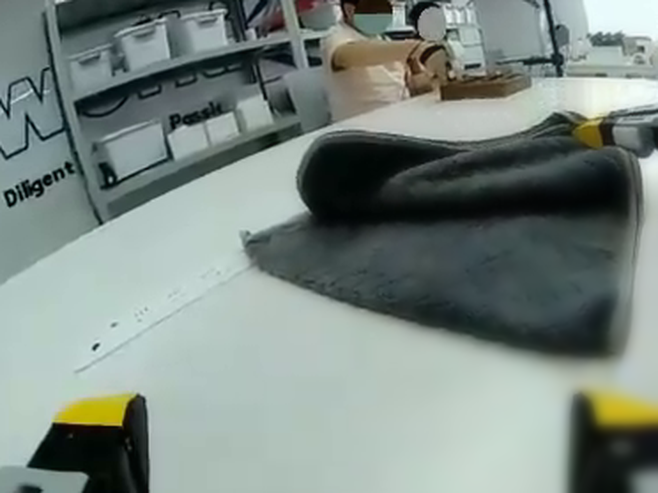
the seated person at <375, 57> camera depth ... 123.8 centimeters
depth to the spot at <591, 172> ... 25.6 centimeters
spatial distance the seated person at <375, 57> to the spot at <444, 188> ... 111.4 centimeters
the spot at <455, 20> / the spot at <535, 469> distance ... 497.1 centimeters
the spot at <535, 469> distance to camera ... 12.2 centimeters
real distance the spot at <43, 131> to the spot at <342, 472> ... 259.6 centimeters
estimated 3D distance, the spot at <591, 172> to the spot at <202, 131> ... 219.7 centimeters
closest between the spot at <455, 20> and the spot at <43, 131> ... the spot at <43, 131>
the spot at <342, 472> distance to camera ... 15.2 centimeters
